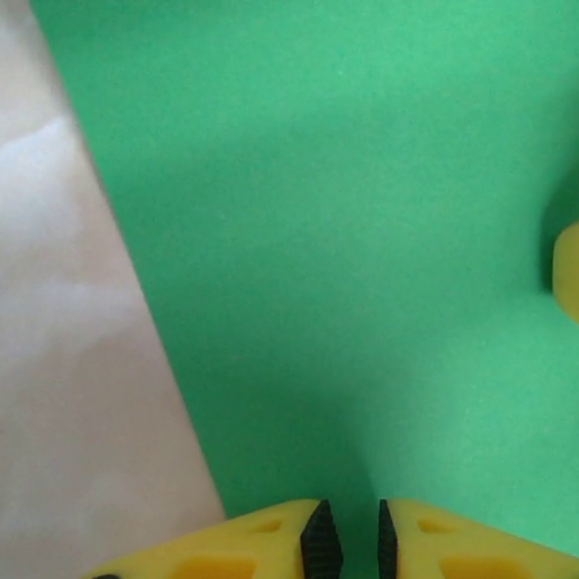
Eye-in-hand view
Operator: What's the offset between my fingertips and the thin bright green paper sheet at x=345, y=181, per axis of my own frame? Use a full sentence.
Robot: The TCP reaches the thin bright green paper sheet at x=345, y=181 after a tool-frame translation of 1 millimeter left, 56 millimeters up and 18 millimeters forward.
